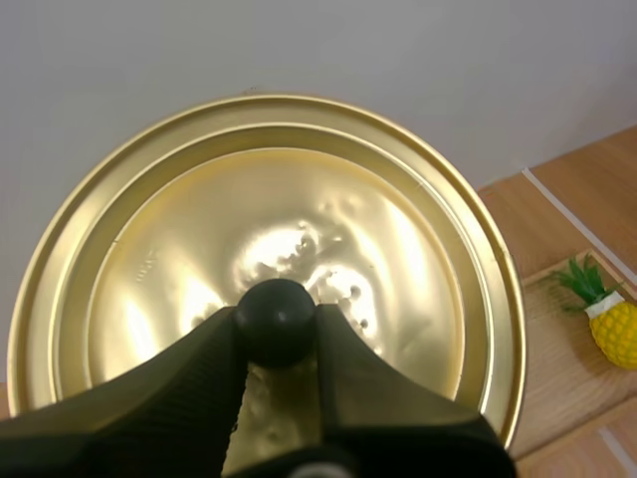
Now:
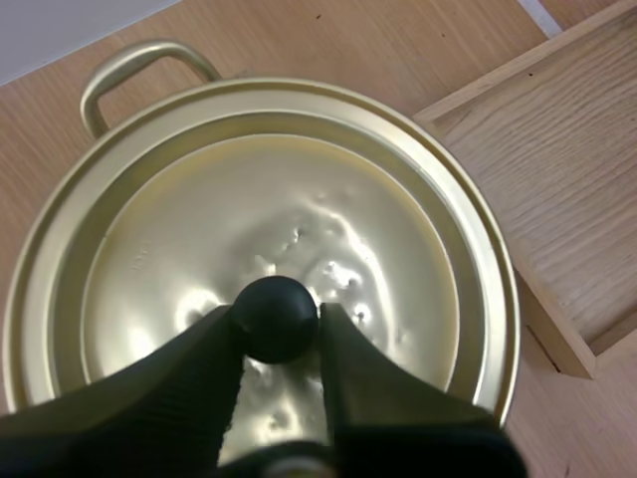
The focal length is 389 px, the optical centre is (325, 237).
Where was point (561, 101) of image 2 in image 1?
hidden
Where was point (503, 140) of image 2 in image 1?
hidden
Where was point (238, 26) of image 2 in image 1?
hidden
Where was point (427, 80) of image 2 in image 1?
hidden
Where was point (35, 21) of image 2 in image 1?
hidden
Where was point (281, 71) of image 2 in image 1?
hidden
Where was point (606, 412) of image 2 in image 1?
out of view
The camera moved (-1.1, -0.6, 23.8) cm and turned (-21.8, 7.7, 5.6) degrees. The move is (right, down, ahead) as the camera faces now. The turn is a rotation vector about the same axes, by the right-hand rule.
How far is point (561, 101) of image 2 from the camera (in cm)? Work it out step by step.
Match in image 1: hidden, so can't triangulate
Depth by eye ~ 23.3 cm
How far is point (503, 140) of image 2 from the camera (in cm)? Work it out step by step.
Match in image 1: hidden, so can't triangulate
Depth by eye ~ 22.6 cm
